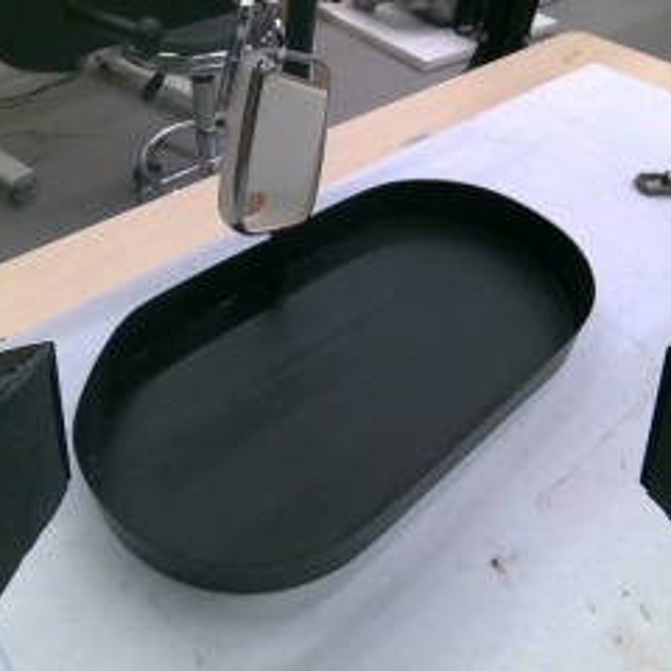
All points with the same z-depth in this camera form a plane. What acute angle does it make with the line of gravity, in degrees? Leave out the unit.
47

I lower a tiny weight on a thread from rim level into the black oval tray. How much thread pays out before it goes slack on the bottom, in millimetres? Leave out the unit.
25

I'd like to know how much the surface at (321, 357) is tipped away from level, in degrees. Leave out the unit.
1

